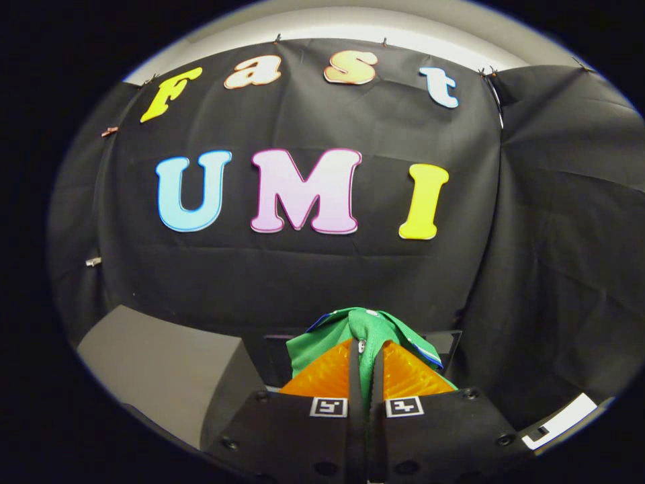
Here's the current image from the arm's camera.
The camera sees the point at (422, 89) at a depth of 58.1 centimetres.
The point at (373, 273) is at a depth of 75.9 centimetres.
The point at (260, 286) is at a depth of 77.1 centimetres.
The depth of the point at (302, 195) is 70.0 centimetres.
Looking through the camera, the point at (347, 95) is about 60.8 centimetres away.
